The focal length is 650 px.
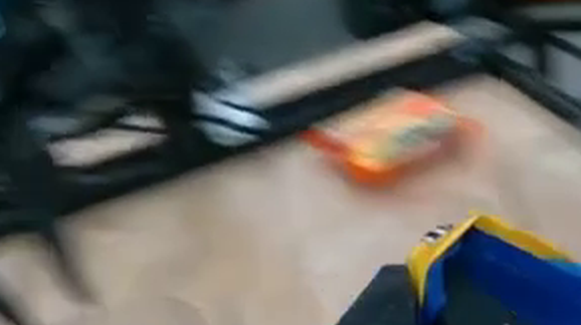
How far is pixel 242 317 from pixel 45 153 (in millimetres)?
244

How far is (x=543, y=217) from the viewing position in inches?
20.53

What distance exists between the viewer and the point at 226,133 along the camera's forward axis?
71.7 cm

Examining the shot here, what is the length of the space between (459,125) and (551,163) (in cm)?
9.3

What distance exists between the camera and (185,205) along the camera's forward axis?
0.66m

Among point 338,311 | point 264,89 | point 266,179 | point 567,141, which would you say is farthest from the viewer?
point 264,89

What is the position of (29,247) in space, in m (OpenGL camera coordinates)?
(-0.257, -0.085, -0.662)

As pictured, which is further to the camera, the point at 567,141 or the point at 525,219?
the point at 567,141

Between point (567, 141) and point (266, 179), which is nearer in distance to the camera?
point (567, 141)

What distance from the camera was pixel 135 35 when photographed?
0.63 m

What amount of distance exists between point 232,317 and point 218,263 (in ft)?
0.23

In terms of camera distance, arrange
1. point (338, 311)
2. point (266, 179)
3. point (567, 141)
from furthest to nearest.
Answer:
point (266, 179), point (567, 141), point (338, 311)

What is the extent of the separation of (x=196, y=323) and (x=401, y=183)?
22.8 cm

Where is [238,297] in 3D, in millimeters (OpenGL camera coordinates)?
(-41, -110, -530)

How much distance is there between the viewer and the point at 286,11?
11.319ft

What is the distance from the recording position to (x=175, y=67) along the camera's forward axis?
2.188 ft

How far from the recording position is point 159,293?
55.5cm

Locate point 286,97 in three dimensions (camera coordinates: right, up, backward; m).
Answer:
(-0.003, 0.077, -0.778)

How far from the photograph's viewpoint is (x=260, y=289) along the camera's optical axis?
1.741 ft

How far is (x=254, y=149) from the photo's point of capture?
0.72m

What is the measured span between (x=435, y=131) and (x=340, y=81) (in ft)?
0.65

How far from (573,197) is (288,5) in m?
3.11
